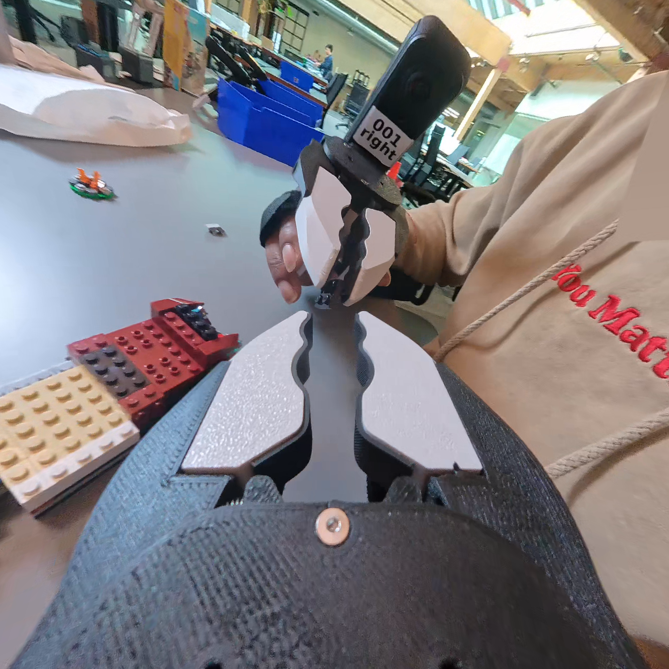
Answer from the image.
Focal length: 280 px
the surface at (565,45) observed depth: 4372 millimeters.
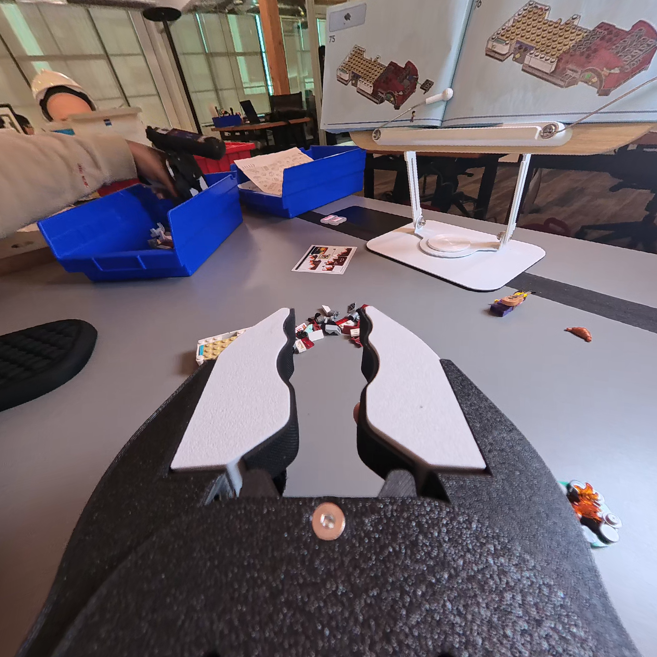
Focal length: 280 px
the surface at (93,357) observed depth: 312 millimeters.
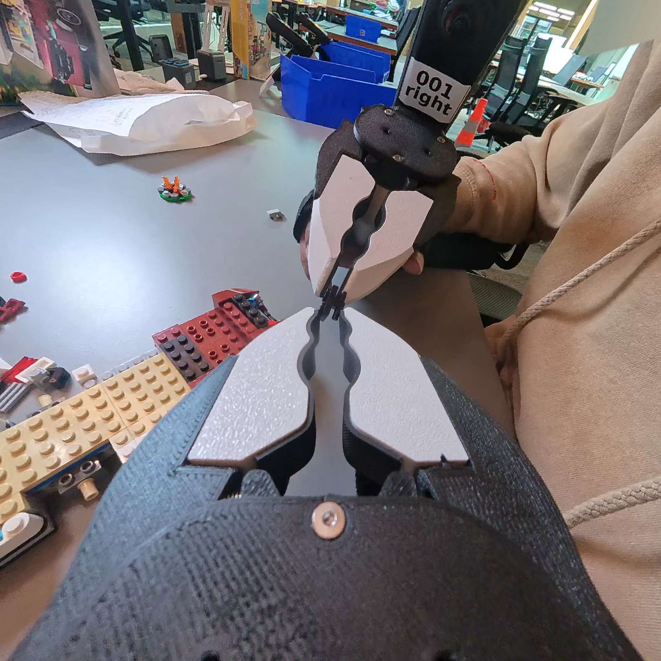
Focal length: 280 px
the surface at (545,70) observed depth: 4046 millimeters.
